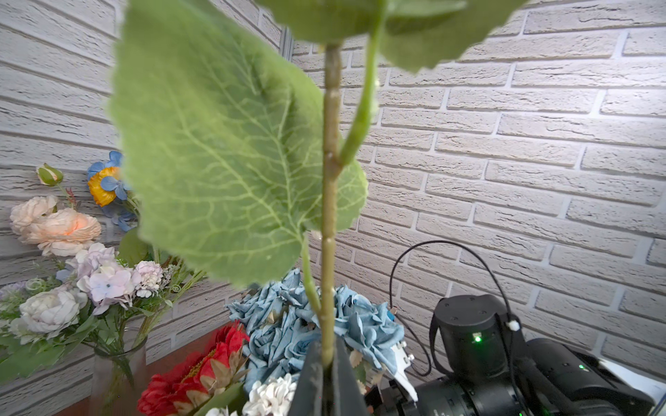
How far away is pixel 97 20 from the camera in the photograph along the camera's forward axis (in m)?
0.405

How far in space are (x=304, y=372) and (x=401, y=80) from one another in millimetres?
674

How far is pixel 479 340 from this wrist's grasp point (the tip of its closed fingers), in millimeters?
206

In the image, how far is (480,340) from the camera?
0.225m

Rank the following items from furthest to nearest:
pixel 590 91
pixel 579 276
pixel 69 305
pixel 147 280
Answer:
1. pixel 579 276
2. pixel 590 91
3. pixel 147 280
4. pixel 69 305

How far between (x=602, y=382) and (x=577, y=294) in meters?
0.375

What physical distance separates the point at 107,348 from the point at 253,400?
0.338 meters

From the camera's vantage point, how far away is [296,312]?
25.1cm

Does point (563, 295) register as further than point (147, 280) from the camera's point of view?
Yes

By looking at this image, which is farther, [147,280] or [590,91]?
[590,91]

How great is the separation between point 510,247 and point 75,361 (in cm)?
96.4

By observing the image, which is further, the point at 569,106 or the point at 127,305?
the point at 569,106

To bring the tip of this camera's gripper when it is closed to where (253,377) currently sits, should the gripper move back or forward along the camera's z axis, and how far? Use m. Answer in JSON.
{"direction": "forward", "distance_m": 0.108}

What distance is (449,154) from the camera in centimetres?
56.3

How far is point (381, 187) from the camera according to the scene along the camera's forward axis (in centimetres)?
64.7

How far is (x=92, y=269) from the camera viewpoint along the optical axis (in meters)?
0.310

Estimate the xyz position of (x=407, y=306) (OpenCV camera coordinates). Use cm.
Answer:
(22.0, 23.0, 64.2)

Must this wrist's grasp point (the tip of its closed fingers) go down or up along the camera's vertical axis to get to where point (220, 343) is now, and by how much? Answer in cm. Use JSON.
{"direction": "down", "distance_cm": 5.5}

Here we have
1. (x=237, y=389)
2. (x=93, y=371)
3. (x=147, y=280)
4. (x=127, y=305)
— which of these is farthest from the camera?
(x=93, y=371)

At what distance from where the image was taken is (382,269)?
66.7cm

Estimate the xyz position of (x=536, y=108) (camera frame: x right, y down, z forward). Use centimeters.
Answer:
(43.2, -21.0, 48.2)

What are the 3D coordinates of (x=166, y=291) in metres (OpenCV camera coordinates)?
(-0.261, 0.113, 0.380)

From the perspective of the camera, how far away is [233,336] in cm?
21.1

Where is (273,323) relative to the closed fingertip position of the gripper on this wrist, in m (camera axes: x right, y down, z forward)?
(-0.054, 0.050, 0.144)

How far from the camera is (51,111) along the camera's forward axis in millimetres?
385

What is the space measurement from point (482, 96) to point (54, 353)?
84.0 cm

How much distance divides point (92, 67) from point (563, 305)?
1008 mm
